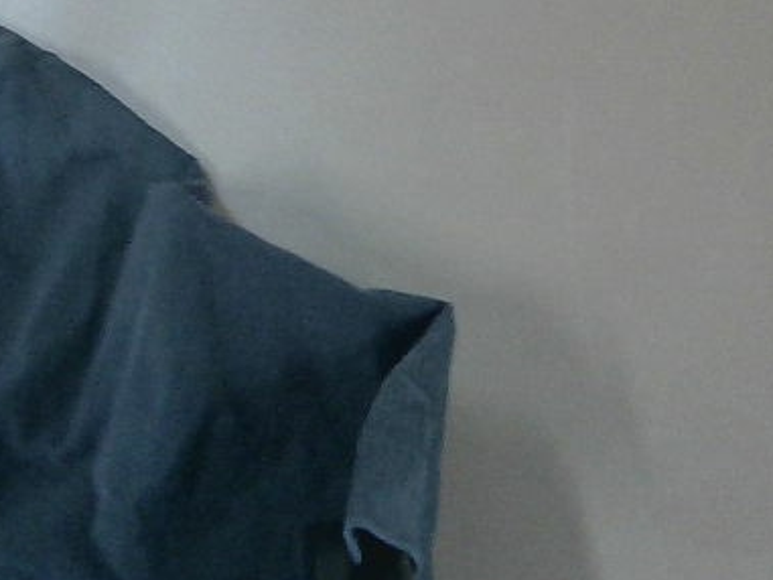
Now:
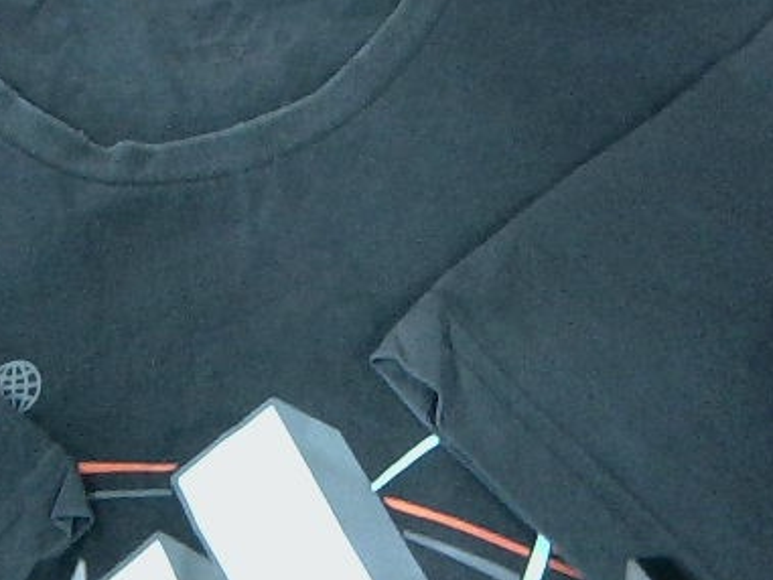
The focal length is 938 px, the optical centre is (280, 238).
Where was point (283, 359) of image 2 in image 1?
out of view
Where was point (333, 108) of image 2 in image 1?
out of view
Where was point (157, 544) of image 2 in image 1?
out of view
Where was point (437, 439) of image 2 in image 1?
out of view
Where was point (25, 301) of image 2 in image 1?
out of view
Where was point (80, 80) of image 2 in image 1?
out of view
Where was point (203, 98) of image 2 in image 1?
out of view
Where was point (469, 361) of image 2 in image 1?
out of view
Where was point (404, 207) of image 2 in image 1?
out of view
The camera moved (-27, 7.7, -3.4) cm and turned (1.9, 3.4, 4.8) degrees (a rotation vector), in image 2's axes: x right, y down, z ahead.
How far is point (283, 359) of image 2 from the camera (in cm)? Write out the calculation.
Same point in image 1: out of view, so can't triangulate
Depth by eye ≈ 29.0 cm
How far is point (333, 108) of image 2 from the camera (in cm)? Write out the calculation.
Same point in image 1: out of view, so can't triangulate
Depth by eye ≈ 31.9 cm
